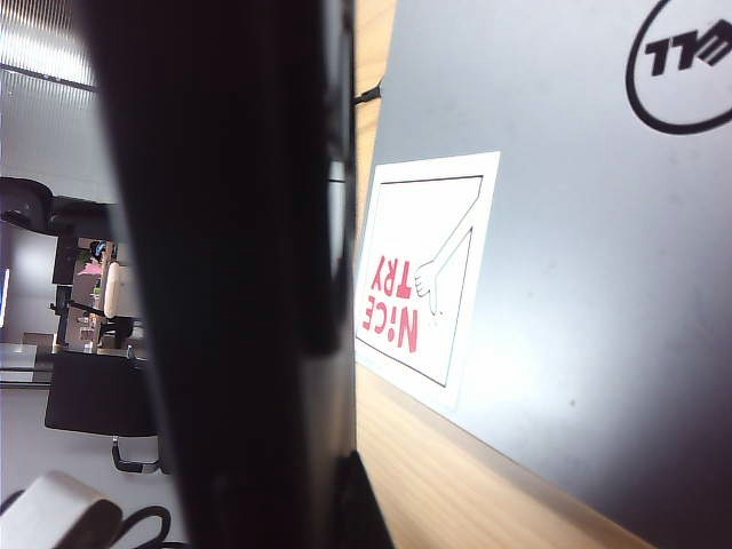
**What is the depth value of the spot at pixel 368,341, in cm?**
24.2 centimetres, roughly.

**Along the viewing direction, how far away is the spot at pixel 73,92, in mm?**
The camera is 4168 millimetres from the spot at pixel 73,92.

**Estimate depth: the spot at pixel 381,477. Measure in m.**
About 0.257 metres from the camera.

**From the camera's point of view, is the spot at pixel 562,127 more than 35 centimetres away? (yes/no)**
No

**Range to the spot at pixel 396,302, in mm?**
The camera is 225 millimetres from the spot at pixel 396,302.

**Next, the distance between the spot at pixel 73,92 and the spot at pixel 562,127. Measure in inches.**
Looks like 193.0 inches.

